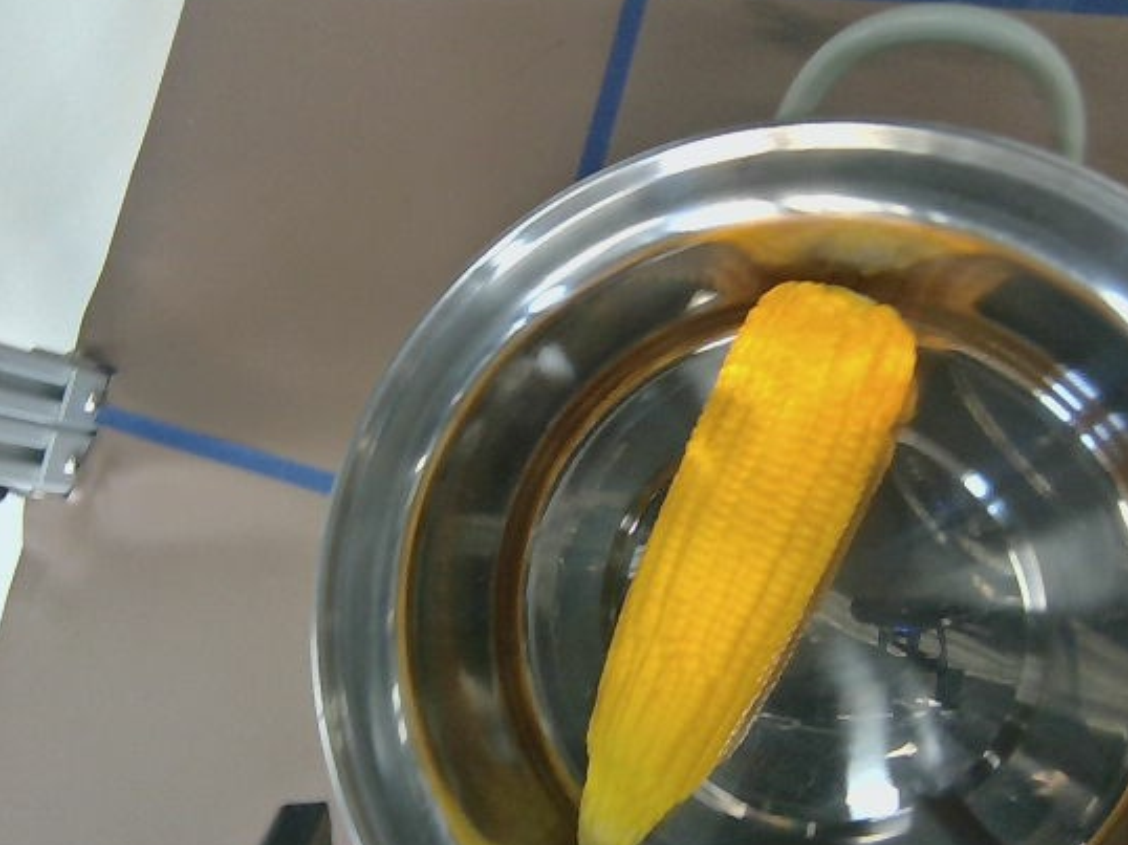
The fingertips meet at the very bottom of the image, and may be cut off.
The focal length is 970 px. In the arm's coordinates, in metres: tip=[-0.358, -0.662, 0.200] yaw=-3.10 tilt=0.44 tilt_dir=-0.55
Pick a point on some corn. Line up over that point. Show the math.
Corn: pixel (791, 445)
Where the gripper would land: (741, 732)
Gap right in the image ≈ 0.020 m
Gap up in the image ≈ 0.077 m
Image right, in the arm's axes = (cos(yaw), sin(yaw)) = (cos(-3.10), sin(-3.10)) = (-0.999, -0.042)
Image up, in the arm's axes = (-sin(yaw), cos(yaw)) = (0.042, -0.999)
Move = gap right × image right + gap up × image up = 0.020 × (-0.999, -0.042) + 0.077 × (0.042, -0.999) = (-0.017, -0.078) m
Target = tip + move = (-0.358, -0.662) + (-0.017, -0.078) = (-0.375, -0.740) m
Length of the move = √((-0.017)² + (-0.078)²) = 0.080 m
Already lined up (within 0.02 m)? 0.080 ≥ 0.02, so no
